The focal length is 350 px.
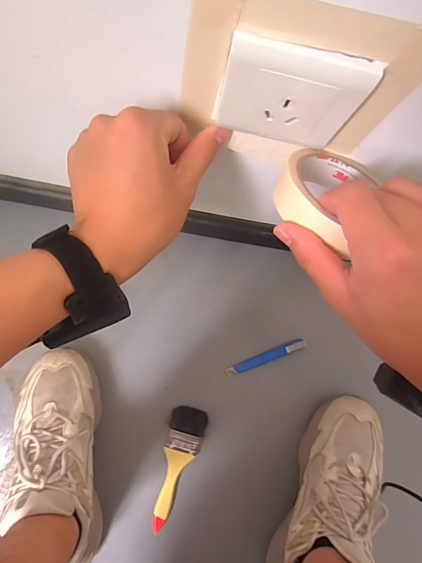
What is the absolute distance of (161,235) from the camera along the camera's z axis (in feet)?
0.835

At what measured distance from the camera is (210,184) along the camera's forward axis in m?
0.428

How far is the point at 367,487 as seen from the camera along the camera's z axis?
1.482 ft

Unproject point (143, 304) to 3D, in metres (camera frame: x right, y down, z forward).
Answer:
(-0.107, 0.036, 0.548)

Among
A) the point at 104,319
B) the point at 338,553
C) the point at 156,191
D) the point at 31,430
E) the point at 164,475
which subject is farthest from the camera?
the point at 164,475

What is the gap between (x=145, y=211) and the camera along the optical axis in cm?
23.8

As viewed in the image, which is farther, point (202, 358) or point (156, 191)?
point (202, 358)

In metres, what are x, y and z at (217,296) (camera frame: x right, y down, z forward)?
(0.010, 0.023, 0.534)

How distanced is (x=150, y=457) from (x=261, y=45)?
51.9 centimetres

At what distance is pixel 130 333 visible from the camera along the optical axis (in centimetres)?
54.5

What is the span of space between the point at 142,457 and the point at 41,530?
0.183m

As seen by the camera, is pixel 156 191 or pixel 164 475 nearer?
pixel 156 191

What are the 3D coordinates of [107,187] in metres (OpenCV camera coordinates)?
(-0.068, -0.062, 0.231)

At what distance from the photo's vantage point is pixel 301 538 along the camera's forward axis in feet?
1.380

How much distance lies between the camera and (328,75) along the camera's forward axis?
202mm

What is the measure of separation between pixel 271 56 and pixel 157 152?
88 millimetres

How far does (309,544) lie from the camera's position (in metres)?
0.408

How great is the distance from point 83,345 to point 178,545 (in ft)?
1.058

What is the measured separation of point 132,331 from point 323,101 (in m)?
0.424

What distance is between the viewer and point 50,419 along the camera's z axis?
1.460 ft

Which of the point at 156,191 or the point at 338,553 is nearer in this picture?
the point at 156,191

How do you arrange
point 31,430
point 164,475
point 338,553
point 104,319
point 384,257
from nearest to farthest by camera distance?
point 384,257 < point 104,319 < point 338,553 < point 31,430 < point 164,475

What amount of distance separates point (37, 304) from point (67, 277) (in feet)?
0.077
